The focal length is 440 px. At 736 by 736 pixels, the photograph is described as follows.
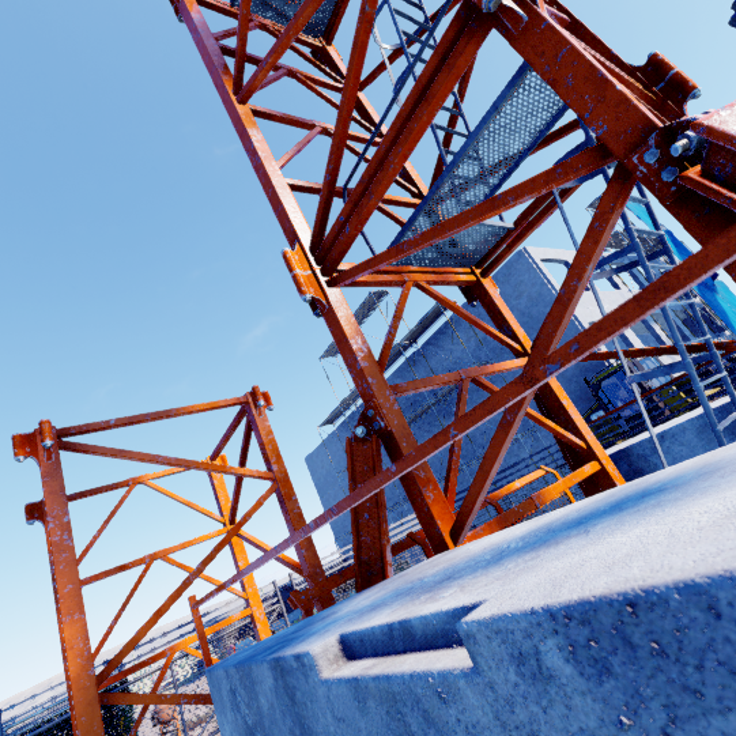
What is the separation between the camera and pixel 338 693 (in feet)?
5.07

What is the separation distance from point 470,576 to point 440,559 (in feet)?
3.45

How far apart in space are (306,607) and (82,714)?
7.08ft

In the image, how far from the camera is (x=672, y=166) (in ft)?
5.65

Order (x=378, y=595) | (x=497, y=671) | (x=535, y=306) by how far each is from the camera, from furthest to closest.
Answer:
(x=535, y=306), (x=378, y=595), (x=497, y=671)

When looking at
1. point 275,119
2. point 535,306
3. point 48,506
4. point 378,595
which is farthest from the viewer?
point 535,306

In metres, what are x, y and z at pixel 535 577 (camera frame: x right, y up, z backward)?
(0.42, -0.53, -1.13)

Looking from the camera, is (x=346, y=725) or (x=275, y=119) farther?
(x=275, y=119)

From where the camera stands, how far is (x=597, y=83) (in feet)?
6.27

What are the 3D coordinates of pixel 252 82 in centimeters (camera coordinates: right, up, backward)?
(-119, 295, -435)

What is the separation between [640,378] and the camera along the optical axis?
344cm

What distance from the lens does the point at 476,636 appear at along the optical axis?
1014 millimetres

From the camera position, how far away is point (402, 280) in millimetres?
4480

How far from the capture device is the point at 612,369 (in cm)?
1567

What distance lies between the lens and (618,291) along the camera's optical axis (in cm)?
2485

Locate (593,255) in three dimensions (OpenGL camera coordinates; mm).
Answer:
(1076, 541, -2072)

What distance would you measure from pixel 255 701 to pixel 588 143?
430 centimetres

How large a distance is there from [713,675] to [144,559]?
23.8 ft

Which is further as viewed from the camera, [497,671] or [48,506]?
[48,506]

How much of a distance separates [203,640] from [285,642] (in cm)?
113

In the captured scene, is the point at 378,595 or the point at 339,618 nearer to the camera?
the point at 339,618

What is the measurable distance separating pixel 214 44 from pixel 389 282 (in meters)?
3.79

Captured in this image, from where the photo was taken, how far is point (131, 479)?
6.86 m
